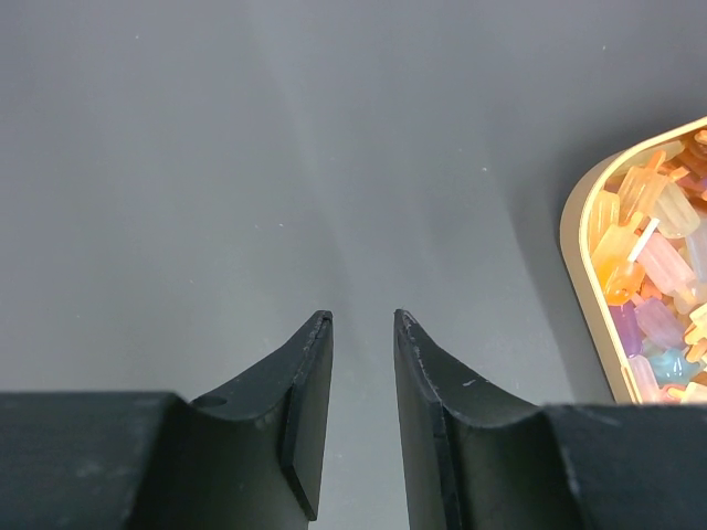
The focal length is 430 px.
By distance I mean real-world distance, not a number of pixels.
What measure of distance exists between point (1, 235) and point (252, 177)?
0.177 m

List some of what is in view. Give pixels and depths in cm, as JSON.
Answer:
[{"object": "gummy tray", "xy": [580, 237], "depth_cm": 17.0}]

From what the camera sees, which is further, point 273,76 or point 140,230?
point 140,230

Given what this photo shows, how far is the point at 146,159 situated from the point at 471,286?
0.647ft

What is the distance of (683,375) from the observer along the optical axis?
0.636 feet

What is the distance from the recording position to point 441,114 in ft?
0.707

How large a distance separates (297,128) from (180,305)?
124 millimetres

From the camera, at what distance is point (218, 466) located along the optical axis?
4.6 centimetres

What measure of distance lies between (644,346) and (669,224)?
5.5 cm

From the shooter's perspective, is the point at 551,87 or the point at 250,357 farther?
the point at 250,357

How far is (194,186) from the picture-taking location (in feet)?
0.805

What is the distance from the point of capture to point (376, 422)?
9.49 inches

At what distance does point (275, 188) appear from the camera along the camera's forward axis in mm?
236

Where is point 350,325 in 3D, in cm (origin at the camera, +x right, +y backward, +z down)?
(-0.5, -23.7, 3.3)

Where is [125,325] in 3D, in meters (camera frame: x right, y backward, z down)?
(-0.144, -0.264, 0.037)

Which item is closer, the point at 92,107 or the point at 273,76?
the point at 273,76

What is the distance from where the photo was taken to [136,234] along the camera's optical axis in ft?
0.839

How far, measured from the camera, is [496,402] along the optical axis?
0.239 ft
